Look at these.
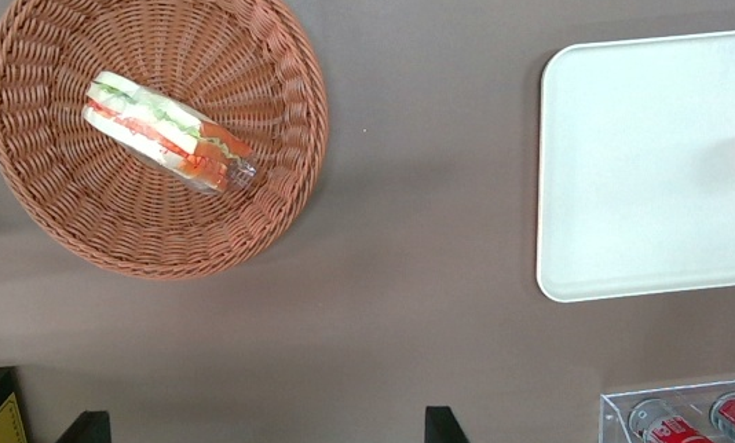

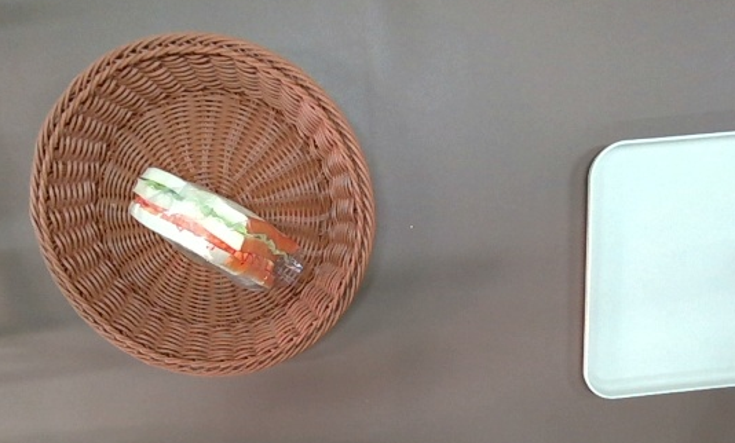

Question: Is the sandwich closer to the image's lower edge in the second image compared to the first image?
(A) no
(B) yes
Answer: B

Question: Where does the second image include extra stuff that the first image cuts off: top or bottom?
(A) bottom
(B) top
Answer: B

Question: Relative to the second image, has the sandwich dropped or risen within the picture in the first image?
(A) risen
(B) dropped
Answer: A

